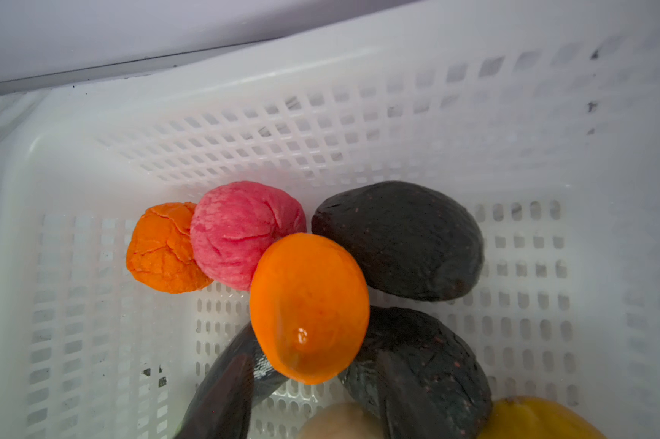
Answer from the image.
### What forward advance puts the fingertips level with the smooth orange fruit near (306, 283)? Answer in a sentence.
In the gripper's forward direction, the gap from the tips to the smooth orange fruit near (306, 283) measures 20 mm.

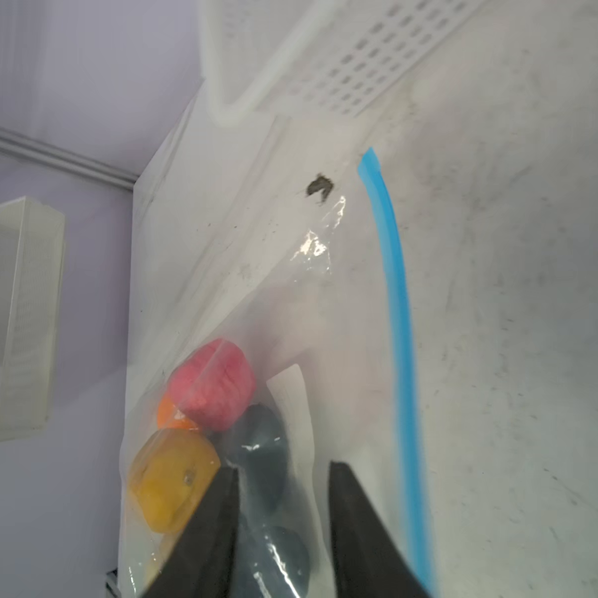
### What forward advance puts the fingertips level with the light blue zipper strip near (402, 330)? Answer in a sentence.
In the gripper's forward direction, the gap from the tips to the light blue zipper strip near (402, 330) measures 120 mm.

